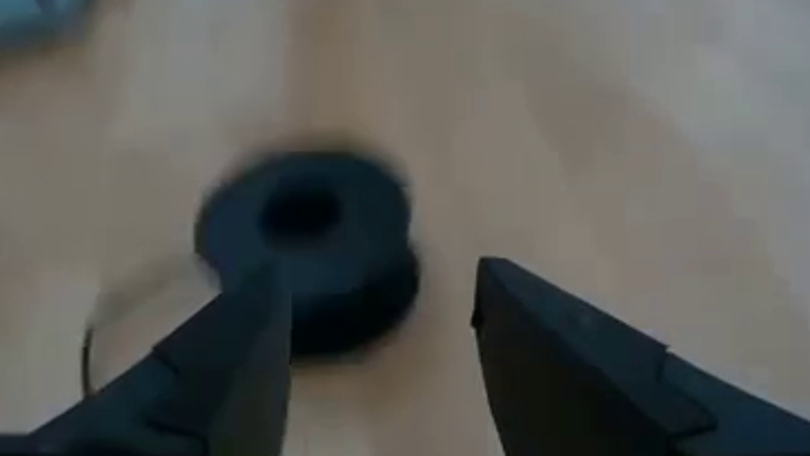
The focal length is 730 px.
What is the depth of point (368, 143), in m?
0.291
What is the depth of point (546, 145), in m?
0.272
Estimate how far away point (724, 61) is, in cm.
28.8
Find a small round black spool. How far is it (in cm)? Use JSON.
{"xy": [305, 214], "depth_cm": 22.7}
